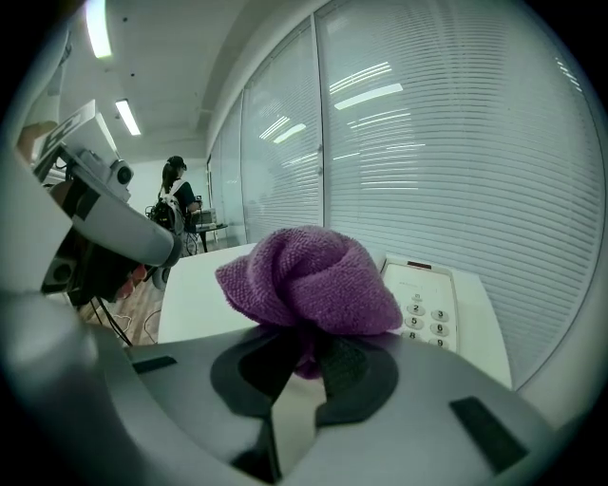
<question>Locate the telephone with one point. Don't guess: give n/a if it isn't shown.</question>
<answer>(429, 303)</answer>
<question>Please tell me the depth of the point at (187, 161) as seen from the camera. No need to be exact.</question>
<answer>297 centimeters</answer>
<question>Find the distance between the point at (221, 308) and the point at (209, 269). No need to be exact.</question>
<answer>22 centimeters</answer>
